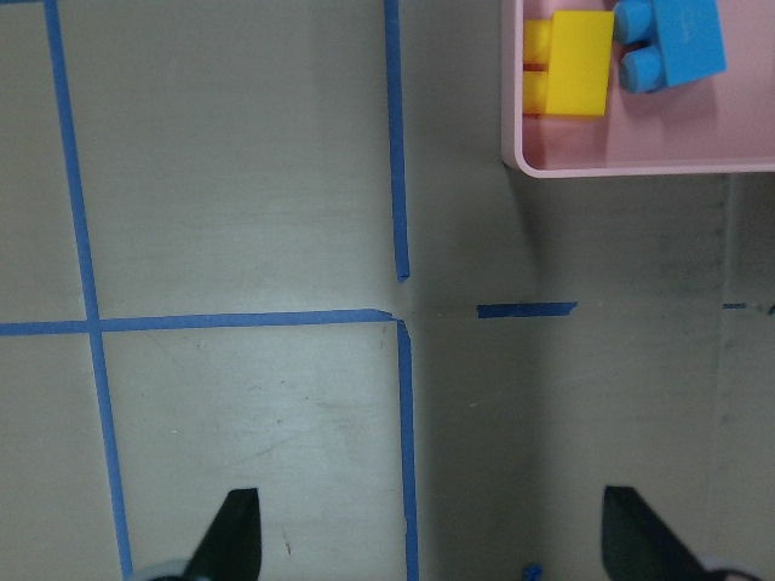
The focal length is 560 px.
Estimate how far the yellow block @ column 572, row 42 sits to the left or right of the gripper tips. Measure in metres.
Answer: Right 0.105 metres
What distance is the yellow block @ column 572, row 42 from the camera at? Measure in metres.
Answer: About 0.362 metres
Vertically, in the gripper's view, how far is the yellow block @ column 572, row 42 from the jaws' center line? Measure in metres.
Answer: Up 0.197 metres
